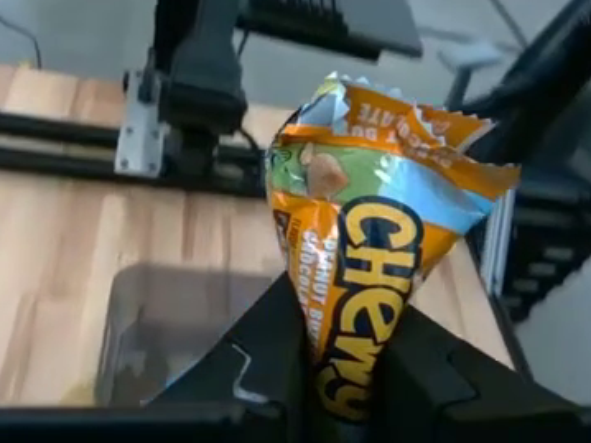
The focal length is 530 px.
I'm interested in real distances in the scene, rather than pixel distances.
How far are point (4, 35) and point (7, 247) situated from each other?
5.961ft

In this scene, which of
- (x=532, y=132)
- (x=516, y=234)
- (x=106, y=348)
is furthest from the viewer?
(x=516, y=234)

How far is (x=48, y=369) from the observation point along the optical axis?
0.448 metres

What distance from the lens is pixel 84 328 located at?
1.575 feet

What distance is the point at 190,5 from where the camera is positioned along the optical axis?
0.758m

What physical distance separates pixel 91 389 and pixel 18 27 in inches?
79.63

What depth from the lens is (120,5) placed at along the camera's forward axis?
2.301 meters

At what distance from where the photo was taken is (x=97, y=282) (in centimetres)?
51.2

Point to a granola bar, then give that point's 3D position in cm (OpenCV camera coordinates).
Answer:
(369, 277), at (1.1, 0.8, 7.9)

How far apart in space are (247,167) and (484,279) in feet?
1.043

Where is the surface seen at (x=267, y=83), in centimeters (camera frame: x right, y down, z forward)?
(-11.0, -53.4, 203.4)

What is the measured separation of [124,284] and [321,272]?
39.4 cm

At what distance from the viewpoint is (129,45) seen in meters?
2.134

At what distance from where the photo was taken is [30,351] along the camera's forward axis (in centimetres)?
45.2

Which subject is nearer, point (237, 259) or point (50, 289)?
point (50, 289)

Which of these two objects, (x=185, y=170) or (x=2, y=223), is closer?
(x=2, y=223)

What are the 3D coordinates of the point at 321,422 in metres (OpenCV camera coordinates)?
(0.004, 0.031, 0.085)

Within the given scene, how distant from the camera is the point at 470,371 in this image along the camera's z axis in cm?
6.7
